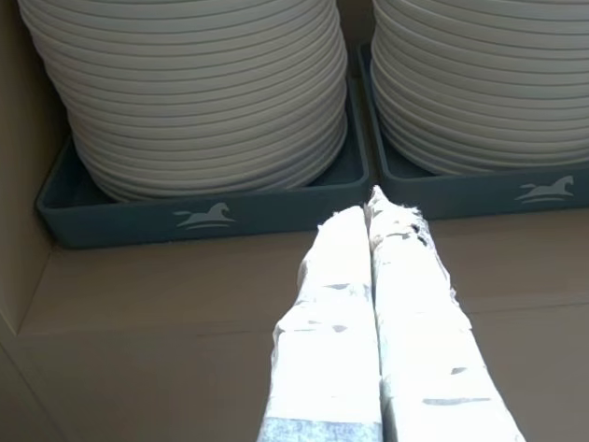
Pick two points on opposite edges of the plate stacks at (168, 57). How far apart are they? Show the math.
Physical size: about 21.3 cm
Endpoints: (42, 57), (344, 57)
Size in pixels = 344 - 42 = 302 px
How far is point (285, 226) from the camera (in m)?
0.447
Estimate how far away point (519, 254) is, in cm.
41.8
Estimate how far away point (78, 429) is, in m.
0.464
